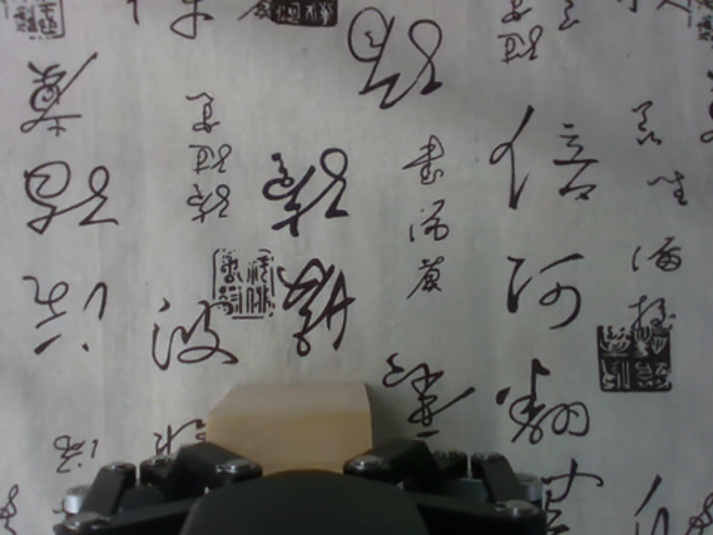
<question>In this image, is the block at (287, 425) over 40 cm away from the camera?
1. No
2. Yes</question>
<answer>1. No</answer>
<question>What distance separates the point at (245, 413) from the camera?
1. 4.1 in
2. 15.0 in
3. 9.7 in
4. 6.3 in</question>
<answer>3. 9.7 in</answer>
